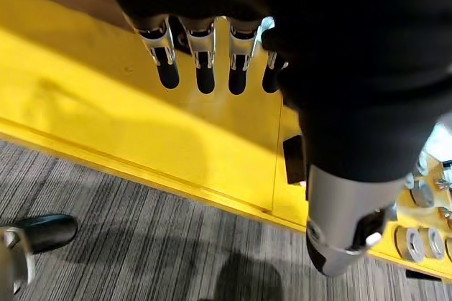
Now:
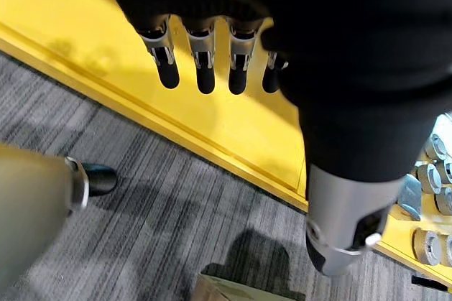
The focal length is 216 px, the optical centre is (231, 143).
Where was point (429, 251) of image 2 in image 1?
[412, 248]
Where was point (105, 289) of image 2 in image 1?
out of view
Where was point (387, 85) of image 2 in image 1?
on the gripper
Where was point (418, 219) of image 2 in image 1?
[395, 219]
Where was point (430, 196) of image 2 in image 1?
[405, 192]
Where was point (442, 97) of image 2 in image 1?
on the gripper
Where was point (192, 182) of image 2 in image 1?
[168, 216]
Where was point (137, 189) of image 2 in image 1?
[110, 234]
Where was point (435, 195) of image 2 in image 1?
[410, 190]
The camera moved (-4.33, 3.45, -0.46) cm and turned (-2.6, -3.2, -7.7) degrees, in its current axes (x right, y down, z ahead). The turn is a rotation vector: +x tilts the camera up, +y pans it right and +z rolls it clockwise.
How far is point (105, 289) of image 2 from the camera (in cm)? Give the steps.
Same point in image 1: out of view, so can't triangulate
Depth ≈ 43.7 cm
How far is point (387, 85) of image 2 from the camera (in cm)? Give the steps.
Same point in image 1: it moves with the camera, so can't triangulate
Depth ≈ 4.7 cm
